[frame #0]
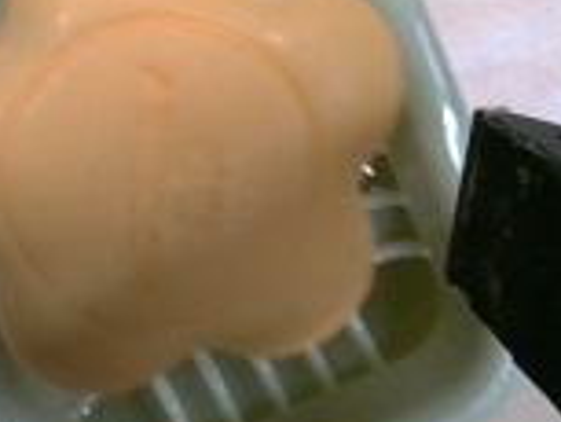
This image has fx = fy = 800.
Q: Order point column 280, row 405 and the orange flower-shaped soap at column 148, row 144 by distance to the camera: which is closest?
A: the orange flower-shaped soap at column 148, row 144
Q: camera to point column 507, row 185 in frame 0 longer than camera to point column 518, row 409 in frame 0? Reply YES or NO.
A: NO
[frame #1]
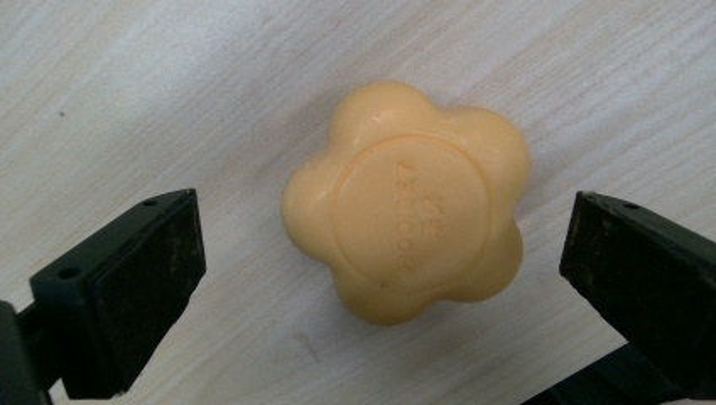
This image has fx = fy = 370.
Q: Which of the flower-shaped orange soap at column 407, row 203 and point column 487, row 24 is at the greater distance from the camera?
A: point column 487, row 24
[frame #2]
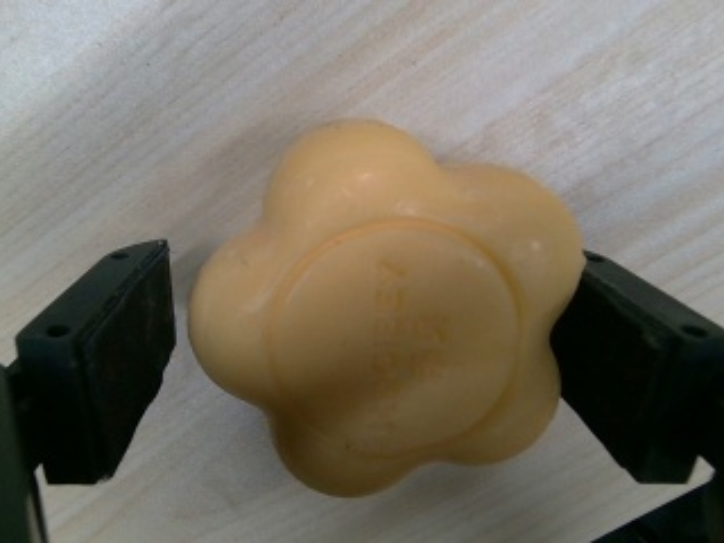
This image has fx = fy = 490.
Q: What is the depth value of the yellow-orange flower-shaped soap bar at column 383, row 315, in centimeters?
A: 6.9cm
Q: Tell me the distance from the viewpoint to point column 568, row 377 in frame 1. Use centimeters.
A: 13.6cm
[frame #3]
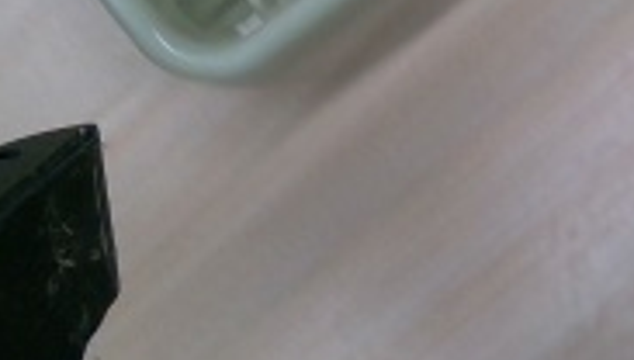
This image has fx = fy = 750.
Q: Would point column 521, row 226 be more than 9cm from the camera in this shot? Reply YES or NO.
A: YES
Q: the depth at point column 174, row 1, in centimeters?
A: 19.0cm
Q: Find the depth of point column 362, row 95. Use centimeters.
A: 19.5cm
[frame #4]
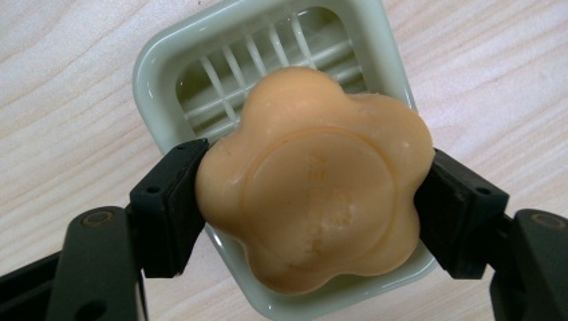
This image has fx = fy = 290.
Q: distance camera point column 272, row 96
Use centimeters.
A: 7.4cm
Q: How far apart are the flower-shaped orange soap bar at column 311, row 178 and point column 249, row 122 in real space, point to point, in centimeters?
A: 2.2cm
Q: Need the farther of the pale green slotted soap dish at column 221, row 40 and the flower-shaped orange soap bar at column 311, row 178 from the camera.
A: the pale green slotted soap dish
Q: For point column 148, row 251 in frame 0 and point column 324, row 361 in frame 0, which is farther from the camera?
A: point column 324, row 361 in frame 0
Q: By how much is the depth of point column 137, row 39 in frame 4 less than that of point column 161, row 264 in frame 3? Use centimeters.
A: 9.3cm
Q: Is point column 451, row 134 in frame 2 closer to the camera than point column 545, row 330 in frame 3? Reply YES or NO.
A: YES
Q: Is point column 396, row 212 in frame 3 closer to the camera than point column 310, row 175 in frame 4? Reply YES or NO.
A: NO
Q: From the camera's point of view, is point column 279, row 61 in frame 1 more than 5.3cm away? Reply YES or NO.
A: YES
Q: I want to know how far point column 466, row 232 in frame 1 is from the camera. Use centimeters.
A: 8.7cm
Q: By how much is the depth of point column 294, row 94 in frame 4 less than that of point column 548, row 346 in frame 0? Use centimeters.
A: 2.2cm
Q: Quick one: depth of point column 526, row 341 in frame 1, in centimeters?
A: 13.2cm
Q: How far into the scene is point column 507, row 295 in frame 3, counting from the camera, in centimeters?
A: 19.7cm
